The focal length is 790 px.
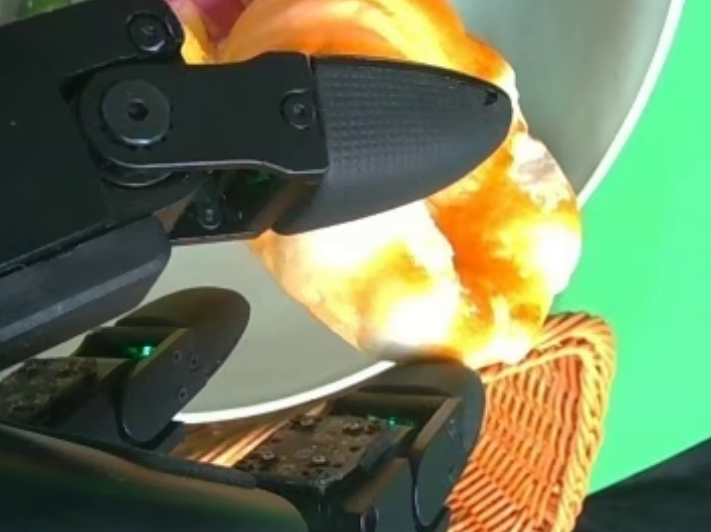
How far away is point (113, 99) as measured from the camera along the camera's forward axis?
0.08m

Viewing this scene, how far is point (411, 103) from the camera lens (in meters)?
0.11

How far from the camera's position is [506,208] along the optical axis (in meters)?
0.18

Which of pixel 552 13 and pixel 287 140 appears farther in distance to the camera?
pixel 552 13

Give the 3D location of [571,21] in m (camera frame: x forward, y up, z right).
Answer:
(0.227, 0.068, 0.060)

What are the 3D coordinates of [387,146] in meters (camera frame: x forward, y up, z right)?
(0.105, 0.016, 0.004)

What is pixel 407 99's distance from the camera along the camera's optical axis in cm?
10.8

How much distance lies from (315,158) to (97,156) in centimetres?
2.6

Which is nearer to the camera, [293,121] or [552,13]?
[293,121]

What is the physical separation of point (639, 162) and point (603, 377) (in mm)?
116

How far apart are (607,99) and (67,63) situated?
173 millimetres

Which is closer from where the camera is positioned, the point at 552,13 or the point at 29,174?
the point at 29,174

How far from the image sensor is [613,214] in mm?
393

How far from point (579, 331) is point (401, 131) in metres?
0.21

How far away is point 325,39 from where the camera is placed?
17.0 centimetres

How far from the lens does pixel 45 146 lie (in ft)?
0.26

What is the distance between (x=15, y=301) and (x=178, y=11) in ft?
0.48

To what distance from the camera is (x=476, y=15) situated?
0.824ft

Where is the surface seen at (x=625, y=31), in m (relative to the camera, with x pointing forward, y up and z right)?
(0.212, 0.061, 0.070)

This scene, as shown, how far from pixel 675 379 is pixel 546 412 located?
0.21m

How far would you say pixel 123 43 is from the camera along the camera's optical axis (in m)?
0.09
